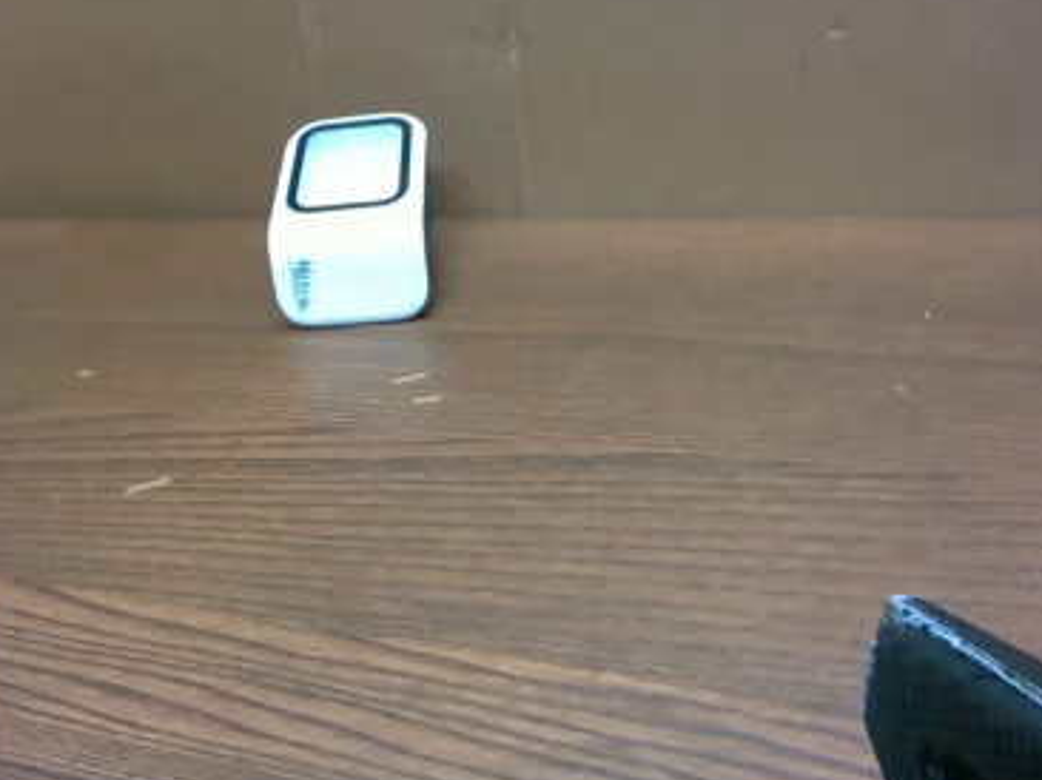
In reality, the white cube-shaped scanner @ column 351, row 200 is 9.1 cm wide.
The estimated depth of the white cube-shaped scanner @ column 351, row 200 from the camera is 53.1 cm.
